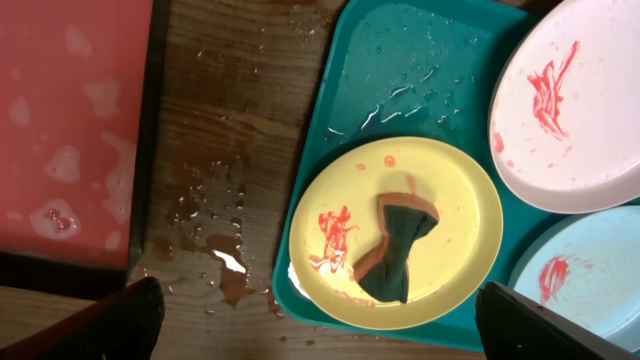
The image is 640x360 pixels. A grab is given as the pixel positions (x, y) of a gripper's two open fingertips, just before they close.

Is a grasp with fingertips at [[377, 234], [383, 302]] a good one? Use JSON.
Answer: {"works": false, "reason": "slips"}

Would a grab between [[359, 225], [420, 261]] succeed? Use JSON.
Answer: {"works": true}

